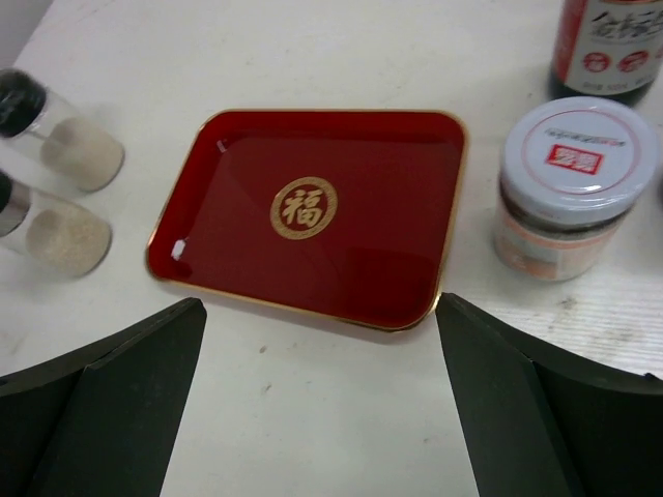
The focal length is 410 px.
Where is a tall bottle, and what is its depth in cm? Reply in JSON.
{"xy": [608, 46], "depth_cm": 22.6}
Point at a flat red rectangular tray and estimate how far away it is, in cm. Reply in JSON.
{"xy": [362, 249], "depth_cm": 29.4}
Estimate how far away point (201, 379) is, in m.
0.295
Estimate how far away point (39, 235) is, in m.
0.325
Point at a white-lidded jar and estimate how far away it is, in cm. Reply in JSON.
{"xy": [576, 187], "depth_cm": 17.0}
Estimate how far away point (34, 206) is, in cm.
31.6
